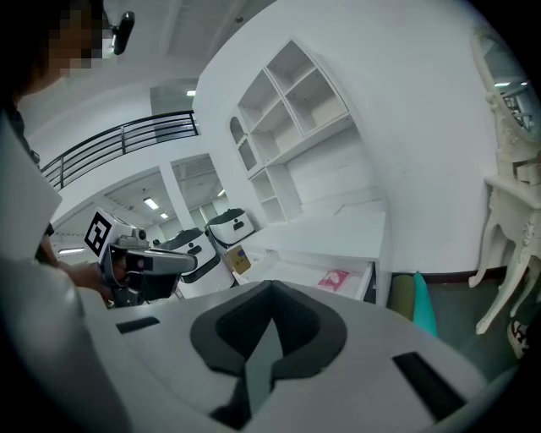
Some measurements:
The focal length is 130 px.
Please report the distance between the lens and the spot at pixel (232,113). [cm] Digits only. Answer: 96.4
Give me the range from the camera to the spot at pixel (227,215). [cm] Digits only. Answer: 166.5
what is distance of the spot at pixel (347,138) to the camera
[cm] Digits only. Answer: 68.5
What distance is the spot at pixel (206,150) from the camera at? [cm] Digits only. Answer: 229.0
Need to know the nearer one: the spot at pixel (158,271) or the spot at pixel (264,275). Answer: spot at pixel (158,271)
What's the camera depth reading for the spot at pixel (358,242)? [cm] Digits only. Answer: 42.0
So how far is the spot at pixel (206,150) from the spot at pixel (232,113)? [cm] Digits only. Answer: 170.6
